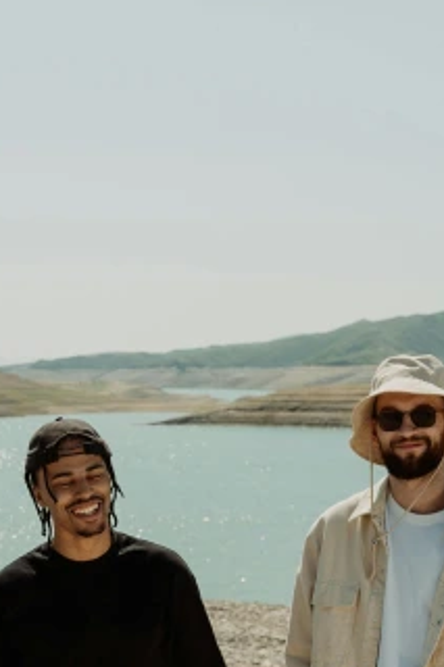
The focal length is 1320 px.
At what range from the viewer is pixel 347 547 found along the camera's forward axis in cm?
349

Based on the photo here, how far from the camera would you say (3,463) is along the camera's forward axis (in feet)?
227

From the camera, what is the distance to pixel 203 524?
3785 cm

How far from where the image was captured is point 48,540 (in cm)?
348

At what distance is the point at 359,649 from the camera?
3.42 meters

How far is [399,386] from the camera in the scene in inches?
137

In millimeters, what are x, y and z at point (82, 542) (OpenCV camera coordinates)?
(-364, 548, 3412)

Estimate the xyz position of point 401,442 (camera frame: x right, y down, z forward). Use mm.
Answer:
(467, 290, 3492)

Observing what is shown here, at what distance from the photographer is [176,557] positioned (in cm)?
348

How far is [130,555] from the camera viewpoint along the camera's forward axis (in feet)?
11.2

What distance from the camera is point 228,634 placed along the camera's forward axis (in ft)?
47.0
